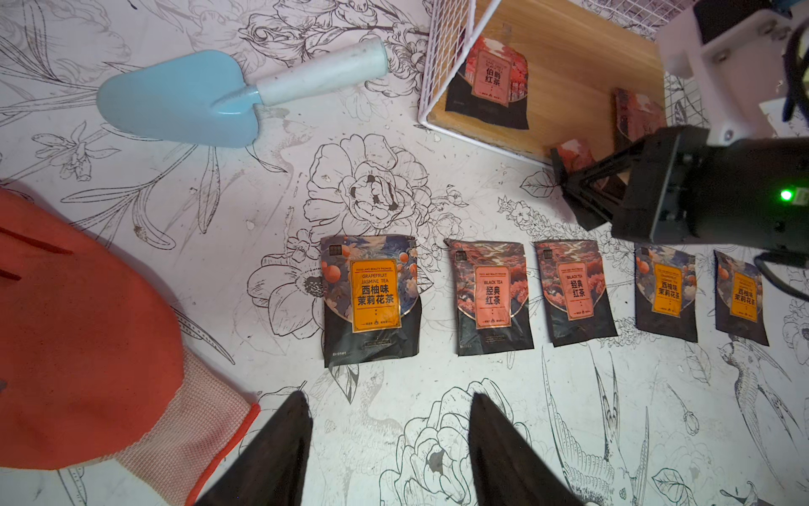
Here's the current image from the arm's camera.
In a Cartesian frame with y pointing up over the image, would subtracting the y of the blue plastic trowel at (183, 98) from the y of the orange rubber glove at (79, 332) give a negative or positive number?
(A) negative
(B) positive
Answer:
(A)
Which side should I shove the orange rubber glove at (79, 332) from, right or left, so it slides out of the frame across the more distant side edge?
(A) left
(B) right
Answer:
(A)
